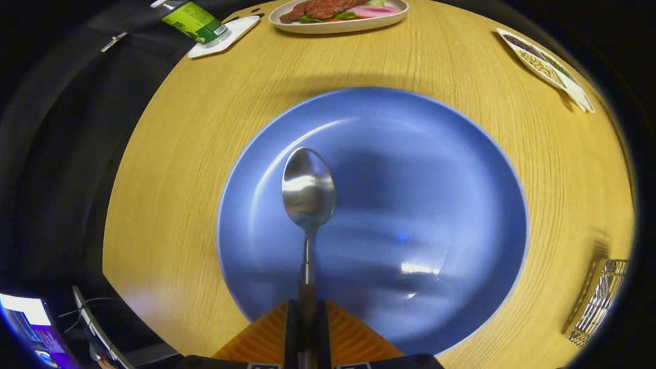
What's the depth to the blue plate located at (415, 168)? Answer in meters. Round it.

0.15

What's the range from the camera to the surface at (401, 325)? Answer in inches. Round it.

4

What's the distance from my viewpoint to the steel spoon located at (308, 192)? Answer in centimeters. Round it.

15

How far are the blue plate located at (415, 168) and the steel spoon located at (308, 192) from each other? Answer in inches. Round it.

3

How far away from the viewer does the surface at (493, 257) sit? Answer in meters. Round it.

0.11

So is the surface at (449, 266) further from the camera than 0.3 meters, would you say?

No.

